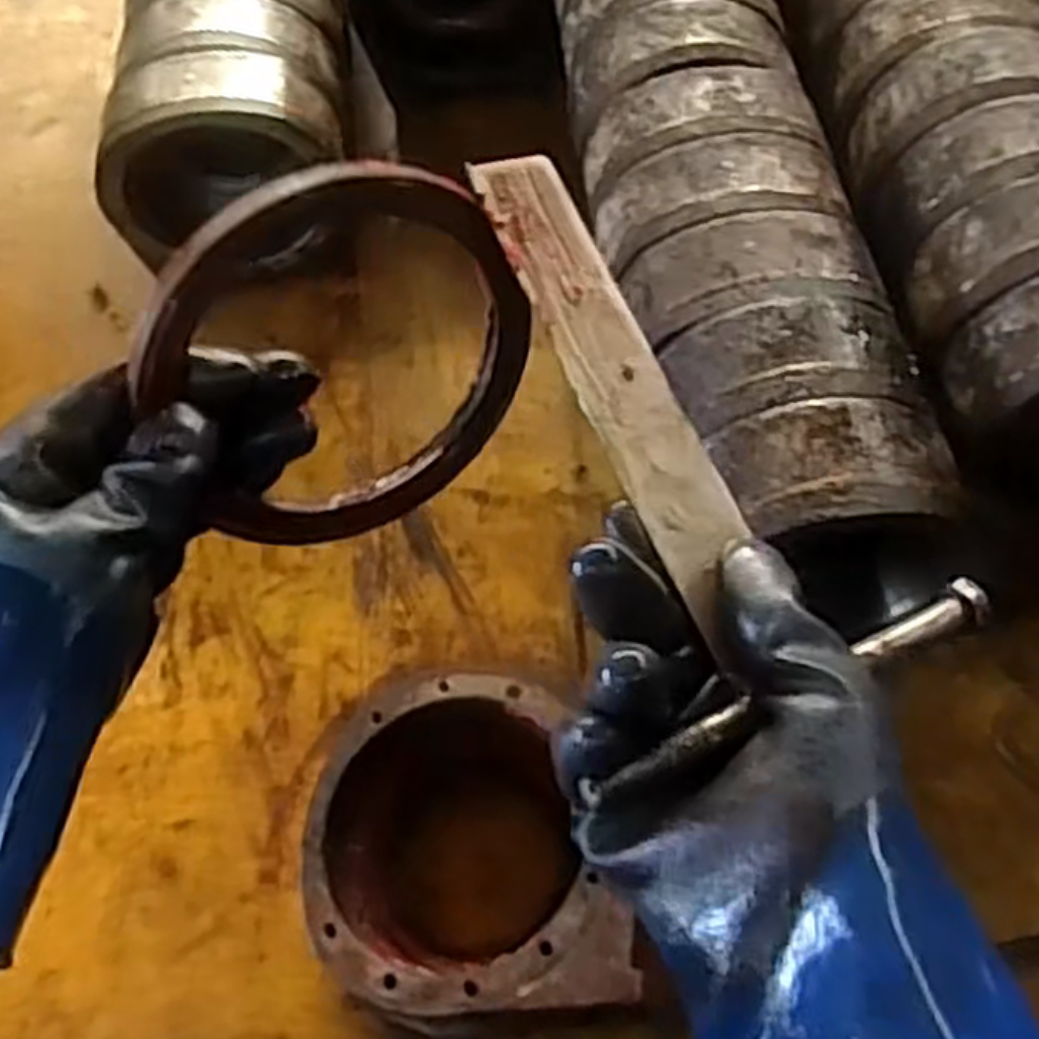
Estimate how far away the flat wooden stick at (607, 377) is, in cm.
39.9
